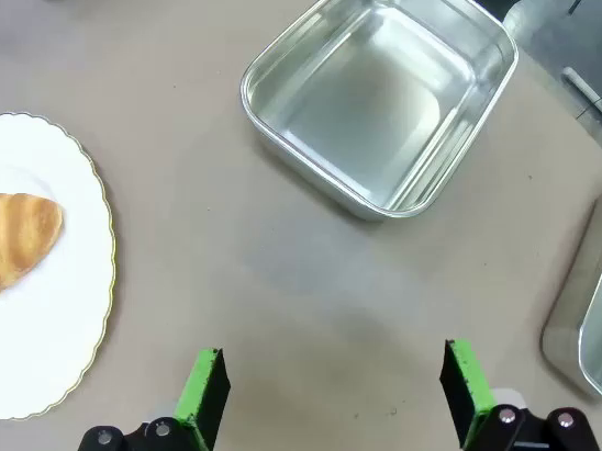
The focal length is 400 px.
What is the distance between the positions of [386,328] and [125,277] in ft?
0.57

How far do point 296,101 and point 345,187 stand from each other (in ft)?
0.29

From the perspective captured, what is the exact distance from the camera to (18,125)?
0.766 feet

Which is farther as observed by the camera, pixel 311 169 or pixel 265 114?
pixel 265 114

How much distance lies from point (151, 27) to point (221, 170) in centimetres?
13.8

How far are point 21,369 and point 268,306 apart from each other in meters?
0.18

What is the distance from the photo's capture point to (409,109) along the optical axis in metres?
0.28

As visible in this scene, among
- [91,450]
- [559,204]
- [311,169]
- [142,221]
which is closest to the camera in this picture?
[91,450]

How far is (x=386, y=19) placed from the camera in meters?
0.28

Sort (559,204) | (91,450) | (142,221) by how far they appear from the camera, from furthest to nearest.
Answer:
(559,204) → (142,221) → (91,450)

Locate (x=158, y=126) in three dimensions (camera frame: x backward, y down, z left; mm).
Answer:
(-258, -69, 99)

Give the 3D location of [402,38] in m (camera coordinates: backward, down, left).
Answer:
(-0.284, -0.149, -0.079)

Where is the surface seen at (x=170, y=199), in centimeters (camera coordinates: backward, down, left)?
(-25.0, -1.8, 8.5)

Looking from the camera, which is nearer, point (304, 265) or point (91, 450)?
point (91, 450)

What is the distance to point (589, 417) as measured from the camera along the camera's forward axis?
25.1 centimetres

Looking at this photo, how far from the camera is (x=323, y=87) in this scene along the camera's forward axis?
0.27 m

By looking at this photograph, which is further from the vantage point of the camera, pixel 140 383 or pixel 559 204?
pixel 559 204

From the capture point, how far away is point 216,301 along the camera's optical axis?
242 mm

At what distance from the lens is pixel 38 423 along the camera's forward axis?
0.21 m

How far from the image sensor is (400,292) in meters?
0.25

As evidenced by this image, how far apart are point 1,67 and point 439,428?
45.5 centimetres

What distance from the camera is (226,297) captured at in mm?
243

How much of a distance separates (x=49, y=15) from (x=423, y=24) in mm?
320
